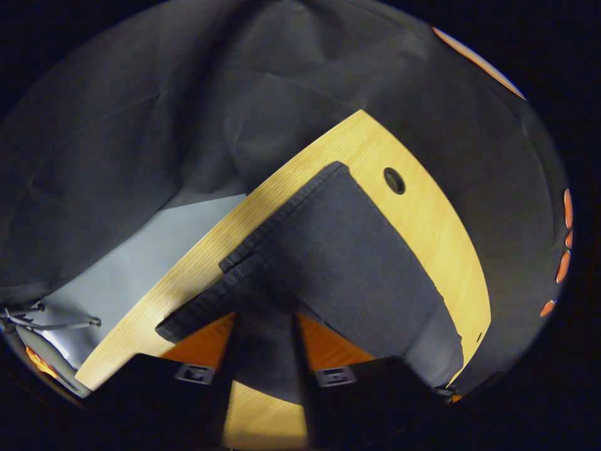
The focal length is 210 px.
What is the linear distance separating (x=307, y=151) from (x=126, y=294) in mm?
1028

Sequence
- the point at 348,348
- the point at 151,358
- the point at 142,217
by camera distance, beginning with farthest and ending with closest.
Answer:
the point at 142,217 > the point at 348,348 > the point at 151,358

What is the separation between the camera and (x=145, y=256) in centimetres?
72.7

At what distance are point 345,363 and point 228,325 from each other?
81 mm

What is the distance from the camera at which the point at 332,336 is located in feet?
0.352

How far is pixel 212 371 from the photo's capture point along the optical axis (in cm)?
6.0

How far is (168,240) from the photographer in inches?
31.25

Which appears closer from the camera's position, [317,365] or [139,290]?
[317,365]

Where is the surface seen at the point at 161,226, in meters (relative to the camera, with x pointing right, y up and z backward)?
(-0.659, -0.003, -0.793)

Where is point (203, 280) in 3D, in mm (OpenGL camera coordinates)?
(-94, -61, -173)

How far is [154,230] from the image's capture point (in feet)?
2.538

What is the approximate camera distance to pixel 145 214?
656 millimetres

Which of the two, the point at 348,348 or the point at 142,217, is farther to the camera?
the point at 142,217

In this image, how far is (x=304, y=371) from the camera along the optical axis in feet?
0.239

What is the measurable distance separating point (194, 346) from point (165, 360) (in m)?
0.025

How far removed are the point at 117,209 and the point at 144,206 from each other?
139mm

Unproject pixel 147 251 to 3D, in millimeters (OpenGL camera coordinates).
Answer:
(-711, -139, -736)

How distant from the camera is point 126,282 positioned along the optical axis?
2.123 feet

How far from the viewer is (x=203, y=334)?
0.317 feet

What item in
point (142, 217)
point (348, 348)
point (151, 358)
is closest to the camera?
point (151, 358)

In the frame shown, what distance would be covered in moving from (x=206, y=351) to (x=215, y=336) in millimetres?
19

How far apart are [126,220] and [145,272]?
12.65 inches

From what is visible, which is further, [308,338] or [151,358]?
[308,338]
